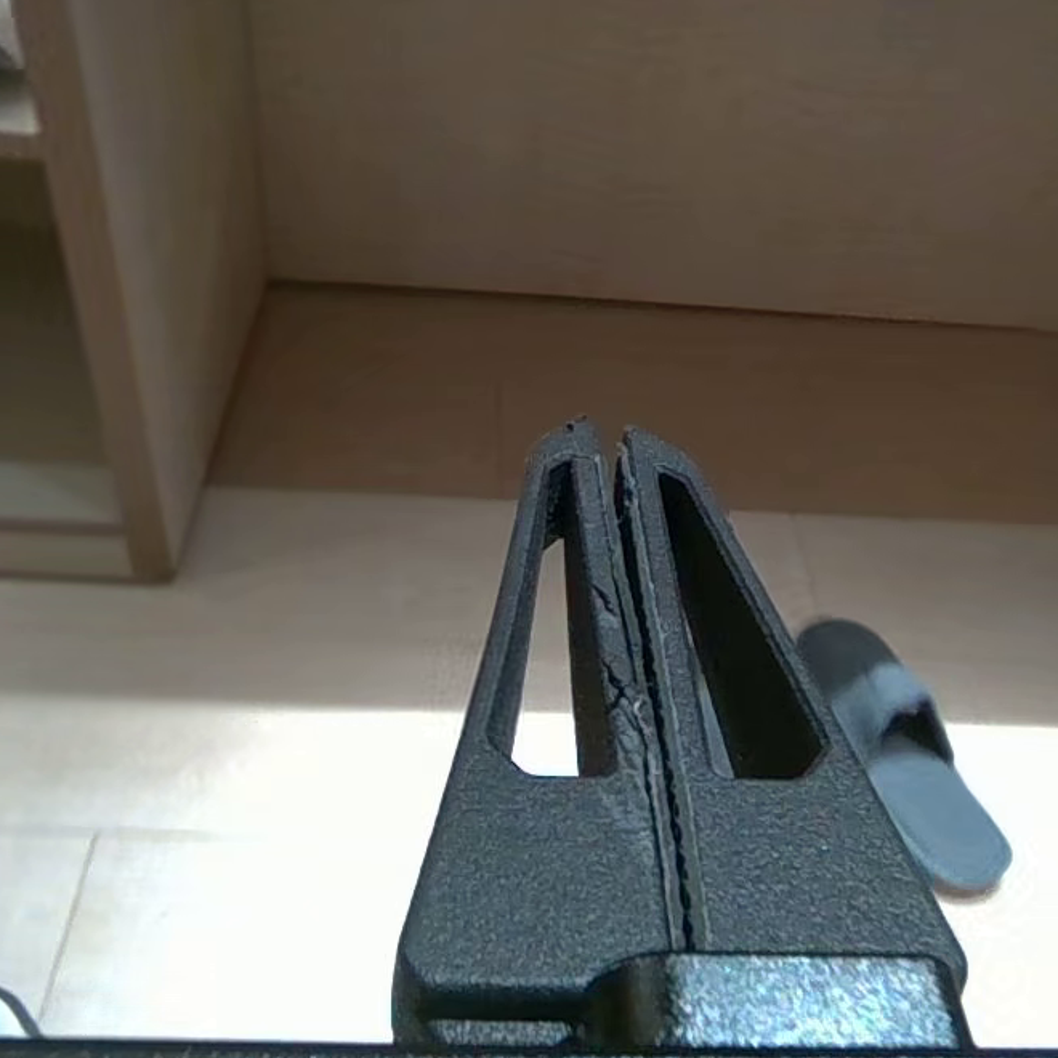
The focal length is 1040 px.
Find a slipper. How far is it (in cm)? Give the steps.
Pixel: (884, 706)
Endpoints: (835, 621), (984, 890)
Apparent span = sqrt((984 - 835)^2 + (890 - 621)^2) = 308 px
Physical span ≈ 25.6 cm
Distance from the camera = focal length * physical span / apparent span = 1040 * 25.6 / 308 = 86.4 cm
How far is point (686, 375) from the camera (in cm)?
127.6
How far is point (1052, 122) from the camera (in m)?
1.233
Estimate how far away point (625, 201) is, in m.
1.290
